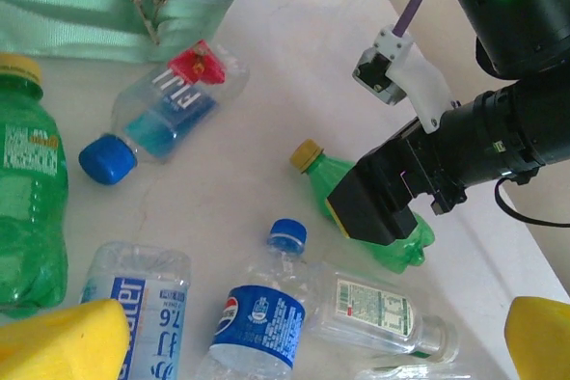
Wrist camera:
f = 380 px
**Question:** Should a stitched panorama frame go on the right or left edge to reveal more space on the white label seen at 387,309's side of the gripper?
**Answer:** Right.

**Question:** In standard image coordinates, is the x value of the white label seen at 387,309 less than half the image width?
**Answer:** No.

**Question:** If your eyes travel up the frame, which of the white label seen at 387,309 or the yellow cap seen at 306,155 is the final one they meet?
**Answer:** The yellow cap.

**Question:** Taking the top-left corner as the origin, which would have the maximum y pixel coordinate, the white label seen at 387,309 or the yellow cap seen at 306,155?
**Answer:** The white label.

